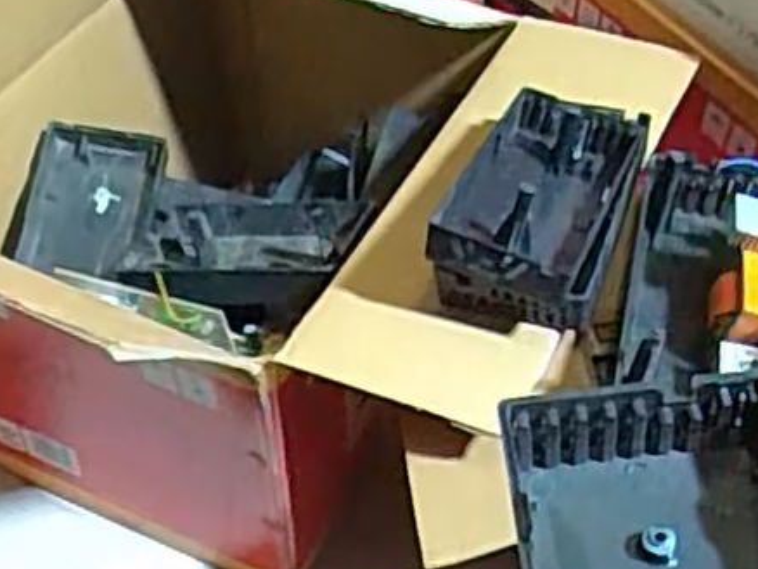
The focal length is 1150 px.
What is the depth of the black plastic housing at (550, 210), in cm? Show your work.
Endpoints: (569, 100), (493, 328)
True span ≈ 14.3 cm
Span in pixels = sqrt((569 - 493)^2 + (328 - 100)^2) = 240 px
Depth = focal length * true span / span in pixels = 1150 * 14.3 / 240 = 68.5 cm
